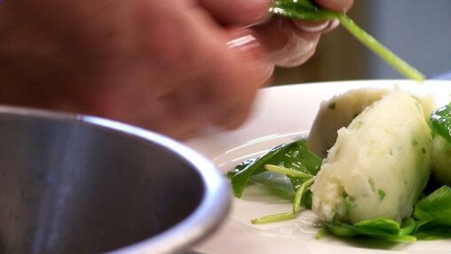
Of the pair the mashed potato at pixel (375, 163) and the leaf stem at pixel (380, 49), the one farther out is the leaf stem.
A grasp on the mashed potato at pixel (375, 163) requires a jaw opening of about 4.3 centimetres.
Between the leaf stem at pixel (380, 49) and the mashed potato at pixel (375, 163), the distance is 11.1 centimetres.
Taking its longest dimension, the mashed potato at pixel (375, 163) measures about 6.4 centimetres.
